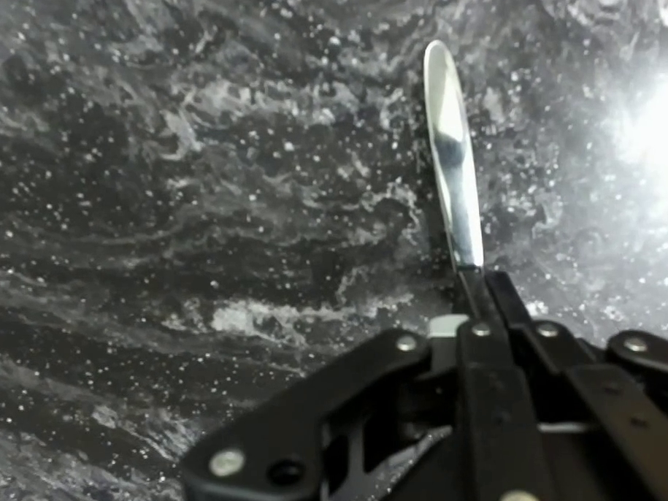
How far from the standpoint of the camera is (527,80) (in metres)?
0.161

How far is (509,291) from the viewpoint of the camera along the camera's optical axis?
0.148 metres

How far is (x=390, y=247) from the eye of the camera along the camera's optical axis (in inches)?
6.92

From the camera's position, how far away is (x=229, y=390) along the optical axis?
0.191 m

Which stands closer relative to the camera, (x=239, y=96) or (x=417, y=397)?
(x=417, y=397)

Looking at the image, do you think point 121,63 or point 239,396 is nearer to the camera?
point 121,63

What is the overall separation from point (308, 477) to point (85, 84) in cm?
13.6

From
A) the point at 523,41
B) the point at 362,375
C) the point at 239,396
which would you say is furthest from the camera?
the point at 239,396

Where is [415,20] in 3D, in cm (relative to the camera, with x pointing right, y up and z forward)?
(2.4, 6.8, 15.8)

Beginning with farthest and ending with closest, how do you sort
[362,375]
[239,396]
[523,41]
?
[239,396] > [523,41] > [362,375]

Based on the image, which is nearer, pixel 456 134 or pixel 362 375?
pixel 362 375

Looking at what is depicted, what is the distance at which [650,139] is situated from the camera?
0.535 ft

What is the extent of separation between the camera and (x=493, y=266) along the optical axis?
176 mm

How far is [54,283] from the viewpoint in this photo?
184 mm

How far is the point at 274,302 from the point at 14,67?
0.336 feet

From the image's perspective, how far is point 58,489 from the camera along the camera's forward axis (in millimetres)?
204

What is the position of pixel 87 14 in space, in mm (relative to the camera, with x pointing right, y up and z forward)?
(-70, 68, 162)

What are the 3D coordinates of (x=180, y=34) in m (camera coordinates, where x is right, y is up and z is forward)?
(-0.044, 0.063, 0.163)

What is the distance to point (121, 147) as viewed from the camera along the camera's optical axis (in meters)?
0.172

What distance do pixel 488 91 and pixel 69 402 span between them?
17.4 cm

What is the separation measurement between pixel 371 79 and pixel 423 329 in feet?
0.275

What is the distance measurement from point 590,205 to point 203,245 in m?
0.127

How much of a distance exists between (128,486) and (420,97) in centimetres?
17.1
